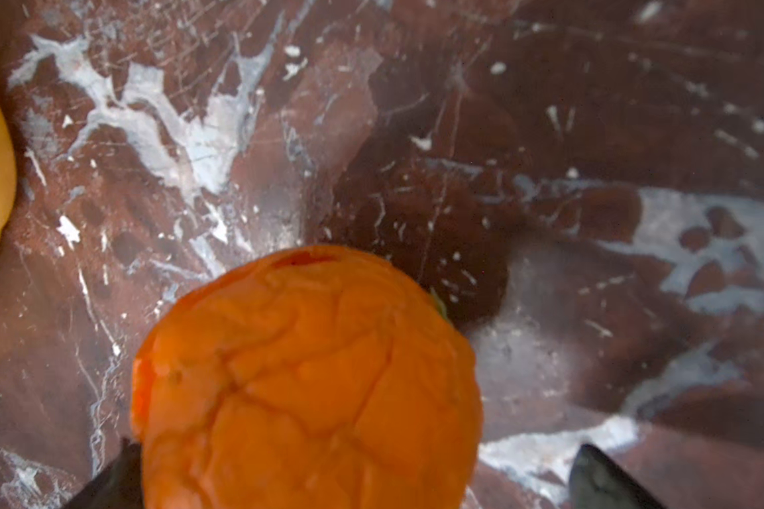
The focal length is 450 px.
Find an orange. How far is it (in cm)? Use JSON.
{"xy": [309, 410], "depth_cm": 7.4}
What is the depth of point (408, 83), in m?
0.096
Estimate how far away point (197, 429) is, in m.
0.074
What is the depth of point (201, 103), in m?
0.117
